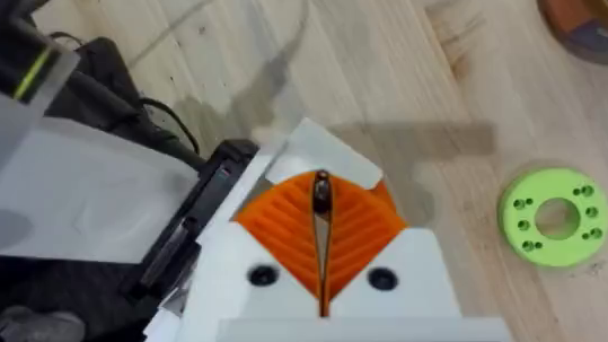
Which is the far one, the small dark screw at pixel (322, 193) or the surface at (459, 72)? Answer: surface at (459, 72)
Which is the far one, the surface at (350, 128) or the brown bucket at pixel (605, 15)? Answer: surface at (350, 128)
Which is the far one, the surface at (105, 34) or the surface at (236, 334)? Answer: surface at (105, 34)
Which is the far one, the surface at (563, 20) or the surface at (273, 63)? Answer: surface at (273, 63)
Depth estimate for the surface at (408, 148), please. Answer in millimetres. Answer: 381
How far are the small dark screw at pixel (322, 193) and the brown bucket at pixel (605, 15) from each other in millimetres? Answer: 251
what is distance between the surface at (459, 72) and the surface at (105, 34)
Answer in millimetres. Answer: 344
